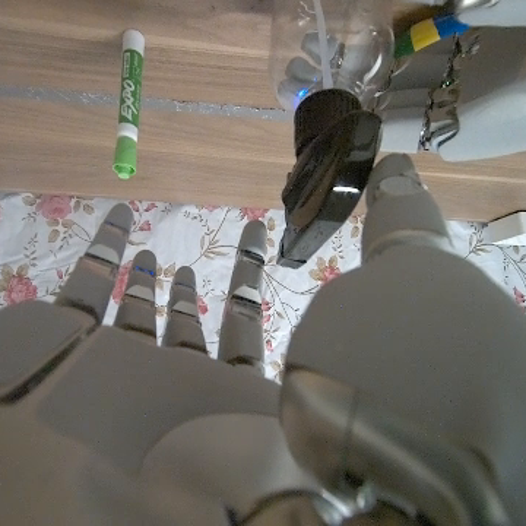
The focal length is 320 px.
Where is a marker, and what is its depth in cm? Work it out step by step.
Position in the image: (127, 103)
Endpoints: (123, 179), (134, 30)
Size in the image = sqrt((134 - 123)**2 + (179 - 30)**2) = 149 px
True size ~ 12.2 cm
Distance from the camera = focal length * true size / size in the image = 320 * 12.2 / 149 = 26.2 cm
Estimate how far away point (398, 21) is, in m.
0.268
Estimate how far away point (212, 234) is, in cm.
63.0
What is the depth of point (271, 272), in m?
0.634
